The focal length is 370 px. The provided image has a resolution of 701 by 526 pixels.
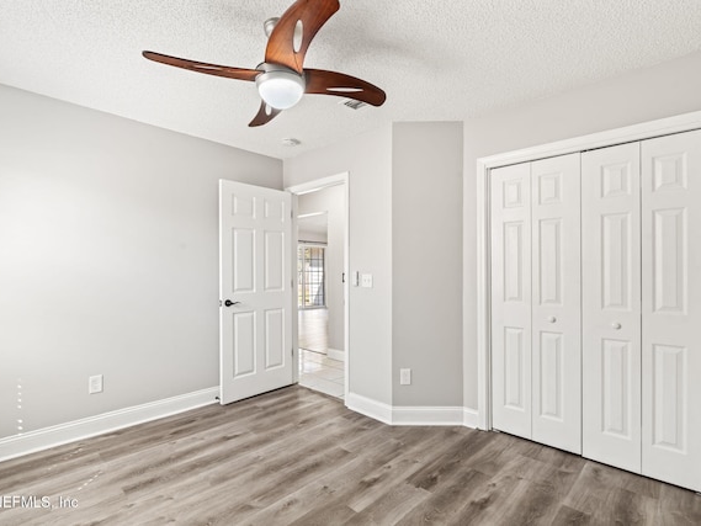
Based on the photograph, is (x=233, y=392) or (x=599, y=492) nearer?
(x=599, y=492)

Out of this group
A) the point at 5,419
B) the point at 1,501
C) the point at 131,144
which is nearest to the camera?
the point at 1,501

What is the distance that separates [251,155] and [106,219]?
1.56 metres

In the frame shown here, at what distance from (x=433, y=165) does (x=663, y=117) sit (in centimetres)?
145

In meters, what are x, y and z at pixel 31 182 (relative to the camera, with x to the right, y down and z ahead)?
(-2.25, -0.57, 2.51)

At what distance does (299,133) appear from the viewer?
11.0 ft

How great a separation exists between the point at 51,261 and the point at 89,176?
70cm

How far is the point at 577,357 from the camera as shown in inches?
101

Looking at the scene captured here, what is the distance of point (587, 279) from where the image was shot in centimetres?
254

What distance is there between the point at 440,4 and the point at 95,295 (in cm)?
301

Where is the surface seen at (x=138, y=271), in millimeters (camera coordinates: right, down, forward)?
(-1795, 72, 3039)

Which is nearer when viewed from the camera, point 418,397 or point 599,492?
point 599,492

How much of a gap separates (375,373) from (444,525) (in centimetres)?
145

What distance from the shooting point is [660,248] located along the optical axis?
2.26 meters

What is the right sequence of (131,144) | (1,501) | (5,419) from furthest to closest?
(131,144)
(5,419)
(1,501)

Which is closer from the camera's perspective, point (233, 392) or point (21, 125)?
point (21, 125)

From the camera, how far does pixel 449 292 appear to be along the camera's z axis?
122 inches

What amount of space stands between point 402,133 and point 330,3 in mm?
1837

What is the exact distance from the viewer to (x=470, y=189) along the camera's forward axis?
304cm

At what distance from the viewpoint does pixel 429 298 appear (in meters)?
3.11

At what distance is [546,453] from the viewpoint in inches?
102

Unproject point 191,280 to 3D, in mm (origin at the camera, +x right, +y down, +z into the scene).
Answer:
(-1493, 160, 3388)

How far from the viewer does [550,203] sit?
2.68 m
